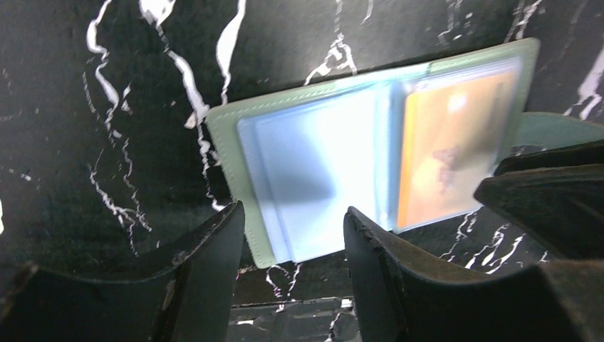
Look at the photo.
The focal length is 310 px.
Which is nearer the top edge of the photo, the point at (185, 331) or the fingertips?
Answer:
the fingertips
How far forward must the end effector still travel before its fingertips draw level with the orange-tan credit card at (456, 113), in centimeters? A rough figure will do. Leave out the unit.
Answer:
4
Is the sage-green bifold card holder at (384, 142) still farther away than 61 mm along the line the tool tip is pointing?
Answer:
no
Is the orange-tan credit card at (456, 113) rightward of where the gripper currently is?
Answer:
yes
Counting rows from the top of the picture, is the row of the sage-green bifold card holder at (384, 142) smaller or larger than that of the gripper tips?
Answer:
smaller
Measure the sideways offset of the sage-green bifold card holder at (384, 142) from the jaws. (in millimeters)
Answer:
47 to the right
